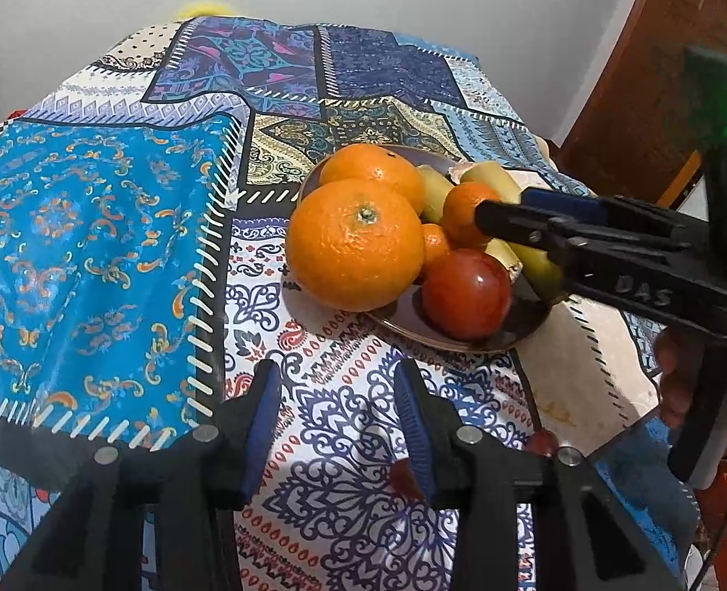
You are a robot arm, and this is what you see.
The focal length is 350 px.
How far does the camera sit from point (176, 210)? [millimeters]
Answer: In this image, the depth of point (176, 210) is roughly 191 mm.
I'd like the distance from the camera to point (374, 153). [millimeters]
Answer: The z-distance from the camera to point (374, 153) is 189 mm.
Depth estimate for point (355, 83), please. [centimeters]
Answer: In camera coordinates, point (355, 83) has a depth of 37.1 cm.
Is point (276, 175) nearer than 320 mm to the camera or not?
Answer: Yes.
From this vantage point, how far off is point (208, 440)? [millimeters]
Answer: The camera sees point (208, 440) at a depth of 72 mm.
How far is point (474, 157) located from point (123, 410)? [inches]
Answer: A straight line from point (474, 157) to point (123, 410) would be 15.3 in long.
